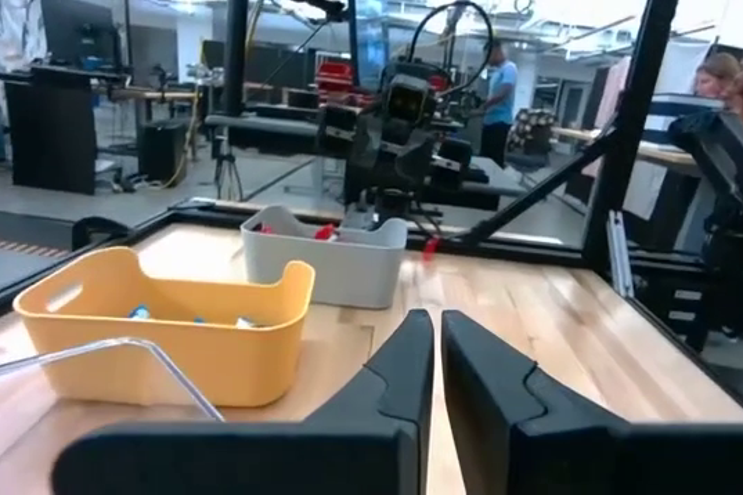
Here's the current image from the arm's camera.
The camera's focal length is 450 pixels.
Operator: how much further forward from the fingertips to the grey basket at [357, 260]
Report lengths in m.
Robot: about 0.379 meters
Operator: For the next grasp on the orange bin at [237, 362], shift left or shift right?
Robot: left
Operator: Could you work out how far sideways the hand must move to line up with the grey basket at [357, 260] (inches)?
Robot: 2.2 inches to the left
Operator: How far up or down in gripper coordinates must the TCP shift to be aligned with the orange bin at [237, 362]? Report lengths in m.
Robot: 0.131 meters down
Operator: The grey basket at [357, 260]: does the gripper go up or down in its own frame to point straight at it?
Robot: down
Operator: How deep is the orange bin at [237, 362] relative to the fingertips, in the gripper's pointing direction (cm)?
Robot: about 17.8 centimeters
